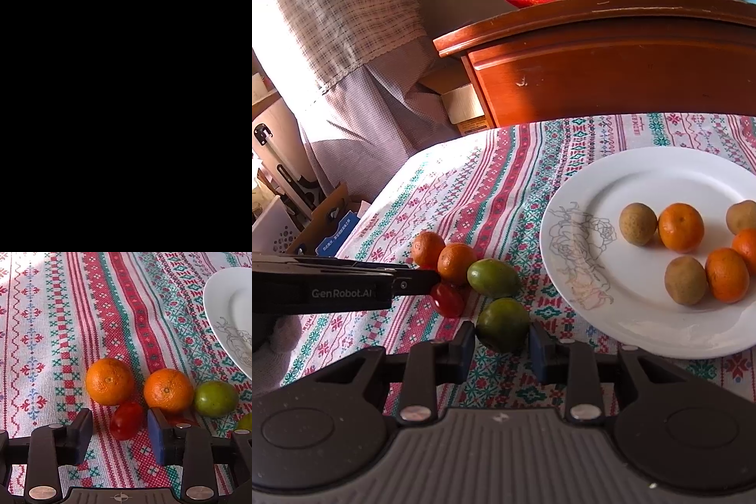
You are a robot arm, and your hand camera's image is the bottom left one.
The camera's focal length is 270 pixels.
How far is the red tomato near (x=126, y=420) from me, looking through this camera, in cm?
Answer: About 16.1 centimeters.
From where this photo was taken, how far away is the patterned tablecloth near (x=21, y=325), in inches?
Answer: 8.4 inches or so.
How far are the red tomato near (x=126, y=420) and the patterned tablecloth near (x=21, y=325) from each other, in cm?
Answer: 12.0 centimeters
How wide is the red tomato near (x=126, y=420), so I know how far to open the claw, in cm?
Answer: 2.7 centimeters
